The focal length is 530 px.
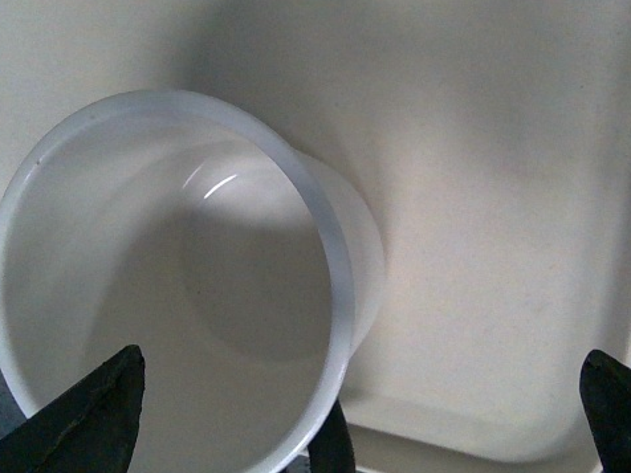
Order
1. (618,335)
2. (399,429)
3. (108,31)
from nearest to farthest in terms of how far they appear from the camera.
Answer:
1. (618,335)
2. (399,429)
3. (108,31)

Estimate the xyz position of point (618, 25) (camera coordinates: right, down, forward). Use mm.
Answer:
(98, -68, 169)

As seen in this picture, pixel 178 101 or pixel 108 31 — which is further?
pixel 108 31

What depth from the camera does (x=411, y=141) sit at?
0.187m

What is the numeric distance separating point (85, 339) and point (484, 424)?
0.440ft

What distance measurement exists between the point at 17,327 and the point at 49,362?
0.042 feet

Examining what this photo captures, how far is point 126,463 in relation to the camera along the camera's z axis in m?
0.091

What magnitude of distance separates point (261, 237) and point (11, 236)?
9.2 centimetres

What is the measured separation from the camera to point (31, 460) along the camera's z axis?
6.8 centimetres

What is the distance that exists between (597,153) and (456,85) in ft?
0.168

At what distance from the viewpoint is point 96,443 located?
0.080 m

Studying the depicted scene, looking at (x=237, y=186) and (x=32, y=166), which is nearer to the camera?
(x=32, y=166)

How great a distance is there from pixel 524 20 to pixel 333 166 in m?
0.081

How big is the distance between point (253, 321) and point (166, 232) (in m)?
0.047

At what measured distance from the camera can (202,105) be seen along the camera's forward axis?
11.2cm

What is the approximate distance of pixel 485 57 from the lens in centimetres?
18.0

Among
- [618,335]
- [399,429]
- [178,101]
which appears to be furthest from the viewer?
[399,429]

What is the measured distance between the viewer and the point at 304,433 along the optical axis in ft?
0.358

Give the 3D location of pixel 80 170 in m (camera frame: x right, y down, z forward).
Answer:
(-0.059, -0.017, 0.133)

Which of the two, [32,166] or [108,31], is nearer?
[32,166]

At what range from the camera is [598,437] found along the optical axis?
9.4 cm

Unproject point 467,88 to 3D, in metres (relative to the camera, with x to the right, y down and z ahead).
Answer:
(0.052, -0.051, 0.182)

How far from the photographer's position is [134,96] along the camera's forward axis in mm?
116
